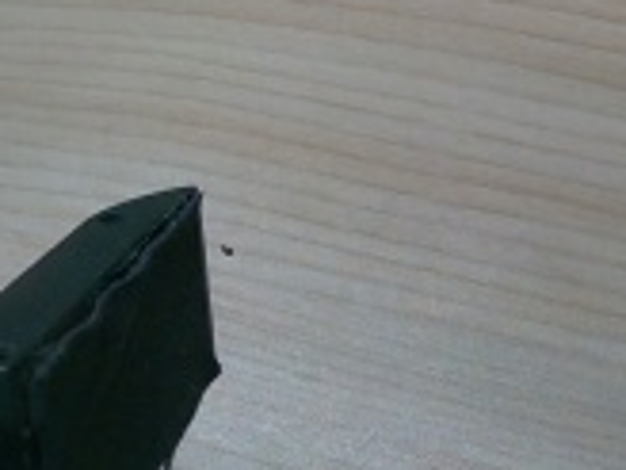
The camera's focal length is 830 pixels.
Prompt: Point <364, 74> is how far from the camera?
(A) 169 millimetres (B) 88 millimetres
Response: A

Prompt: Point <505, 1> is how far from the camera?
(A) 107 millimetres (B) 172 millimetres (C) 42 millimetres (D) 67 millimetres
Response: B

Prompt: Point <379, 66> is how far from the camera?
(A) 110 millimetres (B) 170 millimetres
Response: B

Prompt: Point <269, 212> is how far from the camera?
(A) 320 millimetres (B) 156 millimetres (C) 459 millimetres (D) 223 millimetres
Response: B

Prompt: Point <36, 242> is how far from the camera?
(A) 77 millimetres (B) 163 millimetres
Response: B

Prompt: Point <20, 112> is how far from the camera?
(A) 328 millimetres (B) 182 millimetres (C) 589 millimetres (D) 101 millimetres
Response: B

